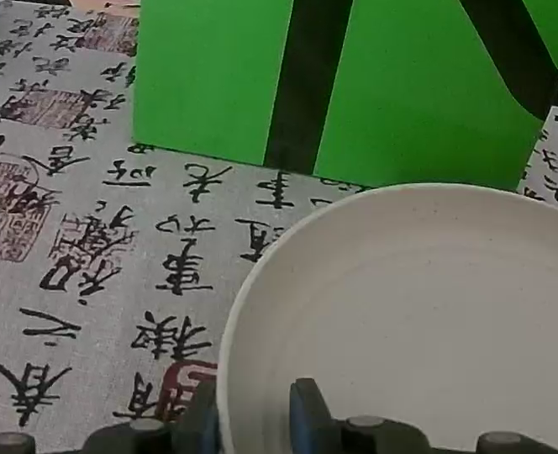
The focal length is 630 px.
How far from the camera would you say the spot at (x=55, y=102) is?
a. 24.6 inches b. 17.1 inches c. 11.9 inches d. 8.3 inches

c.

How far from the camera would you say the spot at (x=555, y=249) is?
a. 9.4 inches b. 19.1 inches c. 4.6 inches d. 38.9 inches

a.

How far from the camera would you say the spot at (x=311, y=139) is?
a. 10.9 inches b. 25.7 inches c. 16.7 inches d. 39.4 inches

a.

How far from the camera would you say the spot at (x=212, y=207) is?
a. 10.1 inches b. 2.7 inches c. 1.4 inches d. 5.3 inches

a.

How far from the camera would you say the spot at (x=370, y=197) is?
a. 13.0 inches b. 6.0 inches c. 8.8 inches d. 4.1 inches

c.

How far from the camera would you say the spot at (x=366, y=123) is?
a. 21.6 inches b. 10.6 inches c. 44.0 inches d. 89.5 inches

b.

